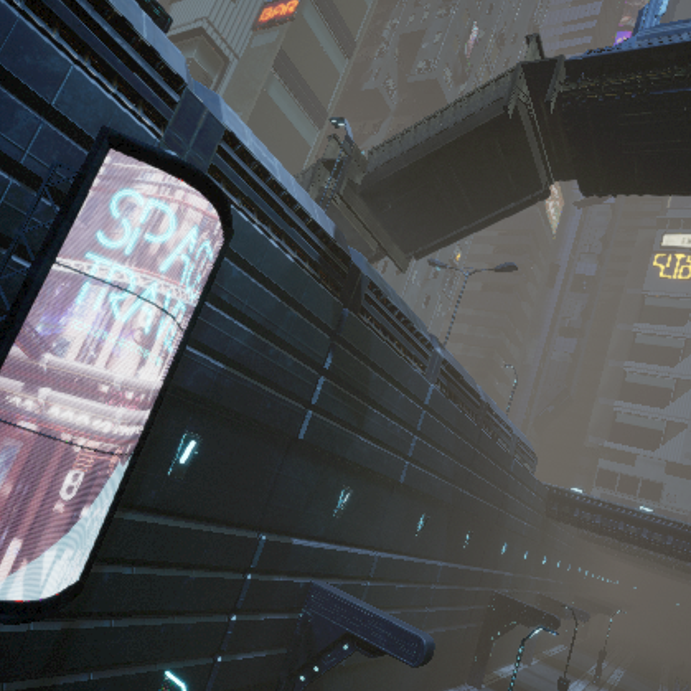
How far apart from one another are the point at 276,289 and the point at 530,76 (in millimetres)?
11242

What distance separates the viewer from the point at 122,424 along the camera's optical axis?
30.2ft

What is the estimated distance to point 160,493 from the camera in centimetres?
1001

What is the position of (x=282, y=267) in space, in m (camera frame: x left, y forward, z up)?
(1.35, 11.60, 1.64)

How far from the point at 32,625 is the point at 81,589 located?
92 cm

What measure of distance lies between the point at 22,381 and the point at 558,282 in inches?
3029

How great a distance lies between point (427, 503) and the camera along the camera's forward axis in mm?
19992

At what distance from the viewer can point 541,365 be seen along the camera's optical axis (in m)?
73.9

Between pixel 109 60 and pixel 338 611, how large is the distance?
12736mm

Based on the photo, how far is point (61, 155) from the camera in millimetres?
7734

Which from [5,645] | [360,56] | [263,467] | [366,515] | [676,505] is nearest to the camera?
[5,645]

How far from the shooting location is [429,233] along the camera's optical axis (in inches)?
844

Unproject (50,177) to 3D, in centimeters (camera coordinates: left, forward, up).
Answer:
(411, 761, 232)

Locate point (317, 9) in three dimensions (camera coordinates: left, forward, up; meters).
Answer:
(1.78, 35.49, 21.53)

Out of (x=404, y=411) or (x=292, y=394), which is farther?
(x=404, y=411)

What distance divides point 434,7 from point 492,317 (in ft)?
114

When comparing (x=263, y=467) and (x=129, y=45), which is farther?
(x=263, y=467)

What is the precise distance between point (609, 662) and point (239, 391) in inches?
2225

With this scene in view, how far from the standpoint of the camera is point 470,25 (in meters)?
49.9

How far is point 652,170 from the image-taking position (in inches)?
673

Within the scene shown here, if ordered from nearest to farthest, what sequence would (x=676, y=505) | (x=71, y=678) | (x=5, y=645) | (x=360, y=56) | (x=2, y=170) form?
(x=2, y=170), (x=5, y=645), (x=71, y=678), (x=360, y=56), (x=676, y=505)

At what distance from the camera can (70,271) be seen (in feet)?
26.3
